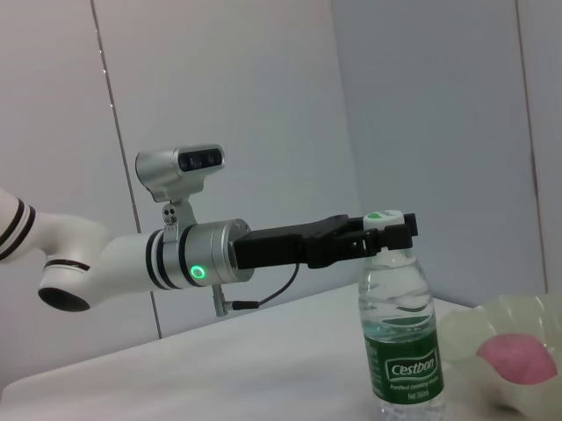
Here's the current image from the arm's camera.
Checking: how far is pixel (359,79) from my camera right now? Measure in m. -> about 0.895m
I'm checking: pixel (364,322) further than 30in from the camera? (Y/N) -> N
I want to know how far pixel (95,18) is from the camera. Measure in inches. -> about 30.4in
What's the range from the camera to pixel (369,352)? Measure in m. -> about 0.451m
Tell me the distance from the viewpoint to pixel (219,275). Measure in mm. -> about 484mm
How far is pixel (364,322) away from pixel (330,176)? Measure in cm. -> about 52.4cm
